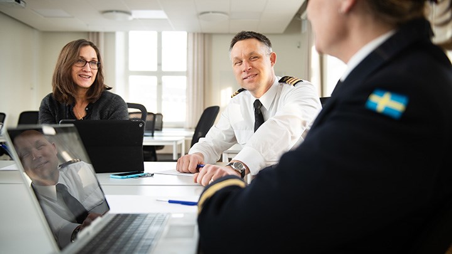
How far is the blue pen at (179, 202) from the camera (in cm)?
99.3
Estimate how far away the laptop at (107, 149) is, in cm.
144.9
